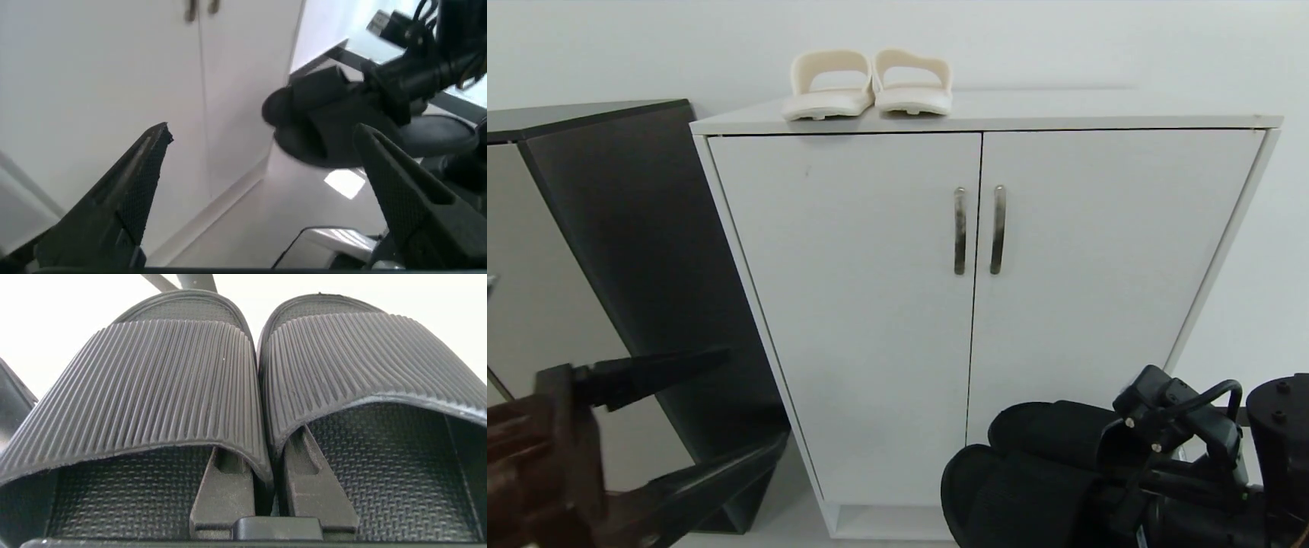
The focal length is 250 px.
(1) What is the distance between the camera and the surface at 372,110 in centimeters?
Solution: Looks like 33.3 cm.
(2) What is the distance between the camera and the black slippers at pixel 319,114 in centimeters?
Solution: Looks like 34.8 cm.
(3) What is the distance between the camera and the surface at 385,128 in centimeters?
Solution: Looks like 32.8 cm.
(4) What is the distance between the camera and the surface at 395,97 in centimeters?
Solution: Looks like 31.3 cm.
